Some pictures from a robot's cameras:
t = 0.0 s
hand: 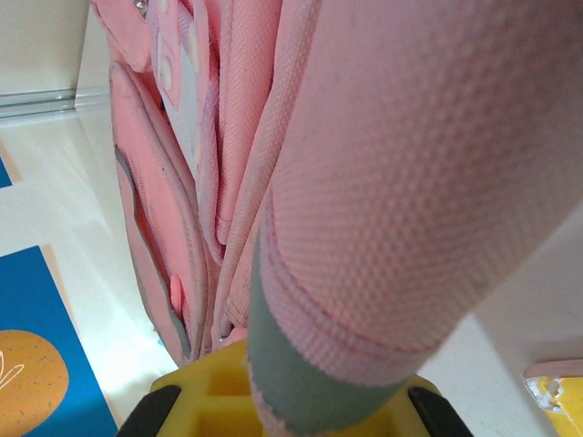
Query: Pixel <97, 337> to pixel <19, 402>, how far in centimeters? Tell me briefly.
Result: 13.0 cm
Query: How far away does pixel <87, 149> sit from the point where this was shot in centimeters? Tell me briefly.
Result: Around 66.1 cm.
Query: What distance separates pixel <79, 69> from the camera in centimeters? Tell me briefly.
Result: 57.3 cm or so.
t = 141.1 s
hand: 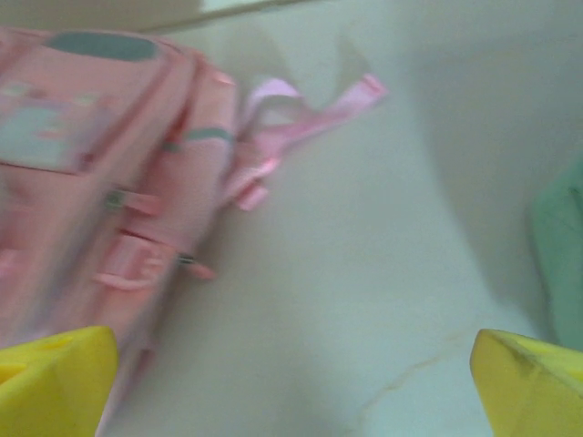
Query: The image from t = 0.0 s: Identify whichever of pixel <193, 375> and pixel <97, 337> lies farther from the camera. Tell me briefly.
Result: Farther: pixel <97, 337>
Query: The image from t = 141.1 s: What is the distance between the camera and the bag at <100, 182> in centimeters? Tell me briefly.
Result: 23.0 cm, roughly.
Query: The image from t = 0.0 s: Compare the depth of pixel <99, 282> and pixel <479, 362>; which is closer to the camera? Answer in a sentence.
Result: That's pixel <479, 362>.
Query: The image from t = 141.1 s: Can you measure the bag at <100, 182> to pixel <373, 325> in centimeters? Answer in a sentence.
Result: I'd say 20.6 cm.
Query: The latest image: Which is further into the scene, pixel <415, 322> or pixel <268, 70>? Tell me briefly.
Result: Pixel <268, 70>.
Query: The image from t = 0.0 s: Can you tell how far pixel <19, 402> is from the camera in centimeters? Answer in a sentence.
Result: The depth is 54.3 cm.
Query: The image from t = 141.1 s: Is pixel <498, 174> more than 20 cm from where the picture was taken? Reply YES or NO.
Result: YES.
